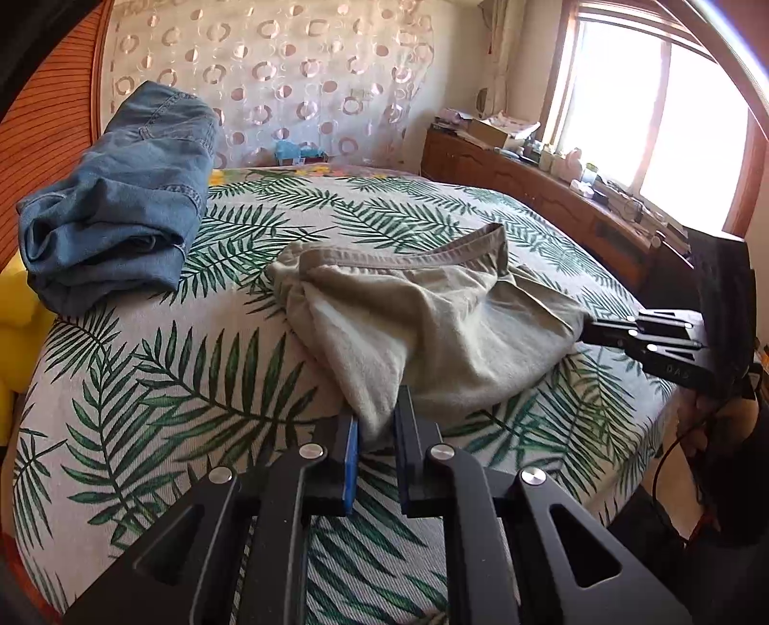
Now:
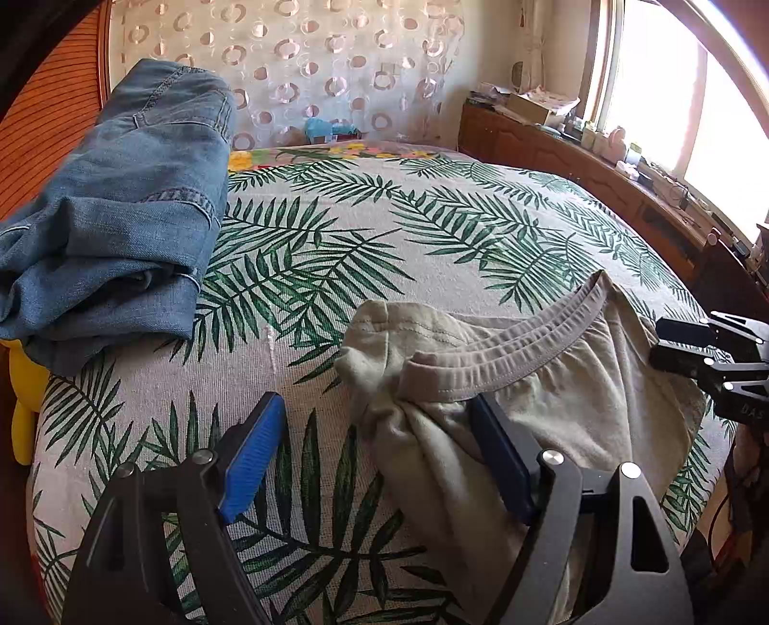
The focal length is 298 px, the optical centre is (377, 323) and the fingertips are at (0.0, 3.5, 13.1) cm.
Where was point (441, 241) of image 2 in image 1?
[367, 234]
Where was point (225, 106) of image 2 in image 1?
[211, 129]
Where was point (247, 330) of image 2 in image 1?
[217, 285]
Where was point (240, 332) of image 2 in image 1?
[212, 286]
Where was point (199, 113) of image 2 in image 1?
[192, 133]
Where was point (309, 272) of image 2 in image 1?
[265, 252]
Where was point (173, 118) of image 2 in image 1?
[172, 135]
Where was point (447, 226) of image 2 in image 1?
[374, 225]
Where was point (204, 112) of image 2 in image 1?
[196, 132]
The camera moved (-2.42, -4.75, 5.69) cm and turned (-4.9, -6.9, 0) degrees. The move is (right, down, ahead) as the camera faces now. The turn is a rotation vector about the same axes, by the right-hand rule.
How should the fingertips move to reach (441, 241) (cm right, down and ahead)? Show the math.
Same point in image 1: (367, 234)
Lens distortion: too large to triangulate
Depth ≈ 20.8 cm
Right of the camera ≈ 4.7 cm
Down from the camera ≈ -6.0 cm
Offset = (right, down, depth) − fingertips = (4.7, -6.0, 20.8) − (0.0, 3.5, 13.1) = (4.7, -9.5, 7.7) cm
If I closed now, would that point be between the fingertips? no
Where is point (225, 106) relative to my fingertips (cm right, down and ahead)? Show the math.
Same point in image 1: (211, 129)
Lens distortion: too large to triangulate
Depth ≈ 16.3 cm
Right of the camera ≈ -11.8 cm
Down from the camera ≈ -16.9 cm
Offset = (right, down, depth) − fingertips = (-11.8, -16.9, 16.3) − (0.0, 3.5, 13.1) = (-11.8, -20.4, 3.2) cm
If I closed now, would that point be between the fingertips? no
